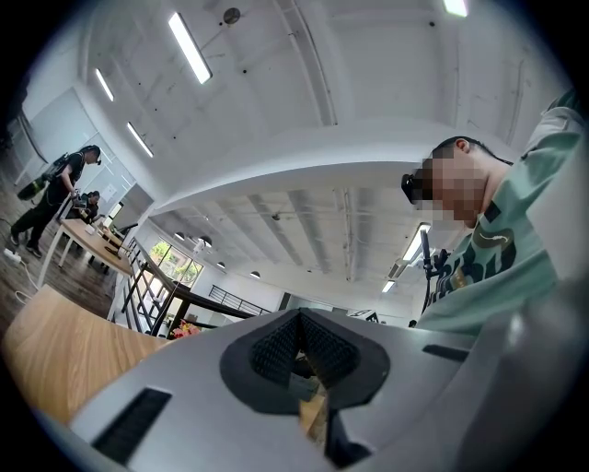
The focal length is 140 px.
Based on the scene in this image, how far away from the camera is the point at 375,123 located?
135.1cm

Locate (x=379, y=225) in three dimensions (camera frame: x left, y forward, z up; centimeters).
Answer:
(-188.0, 292.1, 29.6)

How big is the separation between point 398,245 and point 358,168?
10.607 ft

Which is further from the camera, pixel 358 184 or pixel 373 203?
pixel 373 203

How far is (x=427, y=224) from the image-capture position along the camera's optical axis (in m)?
1.78

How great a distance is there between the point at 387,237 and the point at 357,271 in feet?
7.84

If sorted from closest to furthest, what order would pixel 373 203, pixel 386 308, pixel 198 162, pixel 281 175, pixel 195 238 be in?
pixel 281 175, pixel 373 203, pixel 198 162, pixel 386 308, pixel 195 238

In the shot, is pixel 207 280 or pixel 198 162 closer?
pixel 198 162

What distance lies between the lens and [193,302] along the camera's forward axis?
923mm

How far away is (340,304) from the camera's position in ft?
18.77

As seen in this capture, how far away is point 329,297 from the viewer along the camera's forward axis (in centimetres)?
605.9

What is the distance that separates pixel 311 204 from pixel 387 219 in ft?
5.87

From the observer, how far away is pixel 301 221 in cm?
383.9

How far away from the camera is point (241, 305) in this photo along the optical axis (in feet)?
23.17

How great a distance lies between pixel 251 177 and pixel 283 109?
155.7cm

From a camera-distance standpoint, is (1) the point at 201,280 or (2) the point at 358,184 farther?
(1) the point at 201,280

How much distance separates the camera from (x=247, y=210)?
4617 millimetres

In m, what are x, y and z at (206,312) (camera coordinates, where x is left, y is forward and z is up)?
(5.857, 7.386, -4.809)

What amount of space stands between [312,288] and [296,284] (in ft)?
2.72

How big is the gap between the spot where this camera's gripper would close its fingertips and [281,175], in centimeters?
121.0

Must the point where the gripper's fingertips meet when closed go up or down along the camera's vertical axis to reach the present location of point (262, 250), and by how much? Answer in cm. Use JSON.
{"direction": "down", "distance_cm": 51.8}

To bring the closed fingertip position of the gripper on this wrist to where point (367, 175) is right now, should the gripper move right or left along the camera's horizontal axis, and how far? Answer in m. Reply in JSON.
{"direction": "right", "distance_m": 0.493}

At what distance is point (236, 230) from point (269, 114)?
4.87 meters

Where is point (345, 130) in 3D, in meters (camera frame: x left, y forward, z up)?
(-0.613, 1.469, 1.383)

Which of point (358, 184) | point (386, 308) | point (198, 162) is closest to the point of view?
point (358, 184)

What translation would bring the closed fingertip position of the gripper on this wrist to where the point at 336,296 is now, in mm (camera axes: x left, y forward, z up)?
(-1758, 5859, -2605)

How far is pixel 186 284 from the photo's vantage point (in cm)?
697.3
